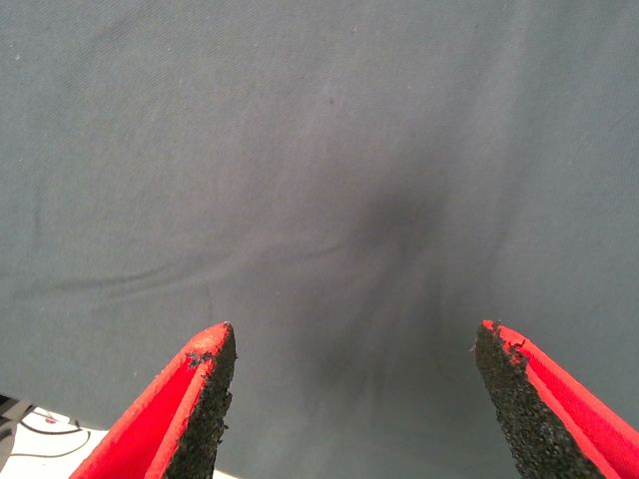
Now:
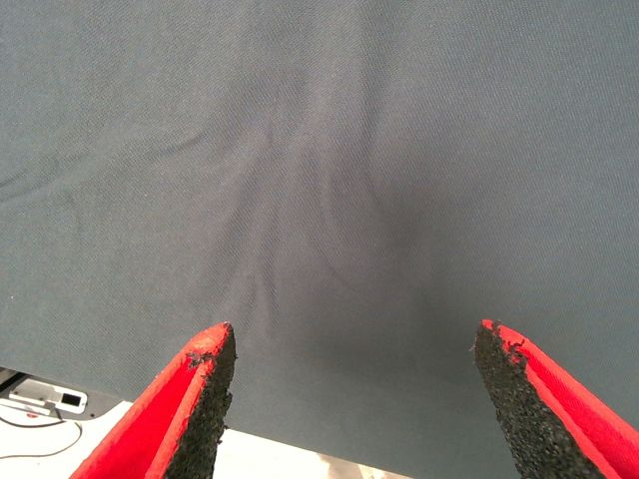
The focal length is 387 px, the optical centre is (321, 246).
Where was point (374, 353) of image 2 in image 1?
[466, 446]
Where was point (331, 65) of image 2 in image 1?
[470, 192]
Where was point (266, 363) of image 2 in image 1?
[362, 448]
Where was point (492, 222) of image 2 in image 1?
[596, 336]
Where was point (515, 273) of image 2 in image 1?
[611, 384]
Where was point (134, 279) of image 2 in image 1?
[253, 366]
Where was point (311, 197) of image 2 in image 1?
[431, 304]
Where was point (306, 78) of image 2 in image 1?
[445, 202]
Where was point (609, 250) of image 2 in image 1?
out of view
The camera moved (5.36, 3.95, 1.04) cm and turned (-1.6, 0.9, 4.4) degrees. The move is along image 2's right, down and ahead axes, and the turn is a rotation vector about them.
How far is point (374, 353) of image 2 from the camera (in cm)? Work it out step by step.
Match in image 1: (466, 446)
Lens distortion: small
With the camera's turn undone = (466, 446) rotated by (1.6, -0.9, -4.4) degrees = (471, 420)
Disparity in x = 471 - 374 = 97 px
Pixels from centre = 471 - 321 = 150 px
Depth = (focal length × move right - pixels from centre × move ahead) / disparity = (387 × 5.36 - 150 × 1.04) / 97 = (2074.32 - 156) / 97 = 1918.32 / 97 = 19.8 cm
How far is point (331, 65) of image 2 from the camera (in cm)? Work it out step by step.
Match in image 1: (470, 192)
Lens distortion: small
With the camera's turn undone = (470, 192) rotated by (1.6, -0.9, -4.4) degrees = (459, 170)
Disparity in x = 459 - 331 = 128 px
Pixels from centre = 459 - 321 = 138 px
Depth = (focal length × move right - pixels from centre × move ahead) / disparity = (387 × 5.36 - 138 × 1.04) / 128 = (2074.32 - 143.52) / 128 = 1930.8 / 128 = 15.1 cm
